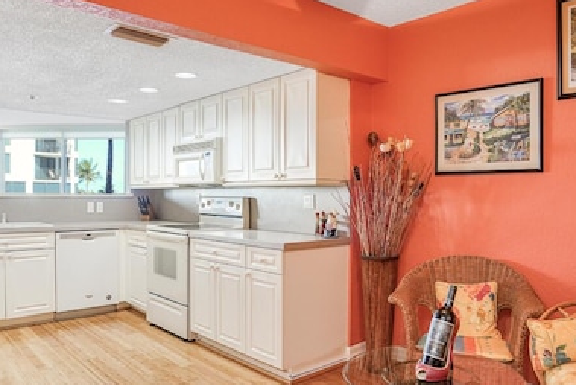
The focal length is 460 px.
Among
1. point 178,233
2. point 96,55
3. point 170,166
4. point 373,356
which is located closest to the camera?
point 373,356

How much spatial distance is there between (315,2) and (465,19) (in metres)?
0.98

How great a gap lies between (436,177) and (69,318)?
3.83m

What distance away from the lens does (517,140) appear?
8.88 ft

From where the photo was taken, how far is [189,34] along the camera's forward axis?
2393mm

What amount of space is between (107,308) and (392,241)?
10.8 ft

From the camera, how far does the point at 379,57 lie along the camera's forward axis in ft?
11.1

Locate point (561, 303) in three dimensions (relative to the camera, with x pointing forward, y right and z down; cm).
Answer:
(241, 146, 59)

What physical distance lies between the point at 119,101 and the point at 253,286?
264 cm

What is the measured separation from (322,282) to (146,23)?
6.54ft

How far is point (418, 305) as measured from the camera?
2.83 meters

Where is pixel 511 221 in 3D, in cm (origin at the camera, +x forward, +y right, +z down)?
(274, 135, 18)

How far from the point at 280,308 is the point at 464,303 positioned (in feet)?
3.79

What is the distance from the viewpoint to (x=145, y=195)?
5828 mm

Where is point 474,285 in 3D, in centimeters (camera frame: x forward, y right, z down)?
(270, 111, 55)

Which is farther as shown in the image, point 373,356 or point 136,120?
point 136,120

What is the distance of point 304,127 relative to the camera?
330 cm

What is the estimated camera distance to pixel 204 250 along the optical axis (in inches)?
147

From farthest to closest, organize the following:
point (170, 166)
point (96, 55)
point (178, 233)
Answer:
point (170, 166), point (178, 233), point (96, 55)

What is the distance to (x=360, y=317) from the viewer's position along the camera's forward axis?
3.50 metres

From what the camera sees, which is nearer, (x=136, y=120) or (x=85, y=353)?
(x=85, y=353)

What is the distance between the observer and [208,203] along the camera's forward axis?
4.76 m

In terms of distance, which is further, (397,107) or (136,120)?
(136,120)
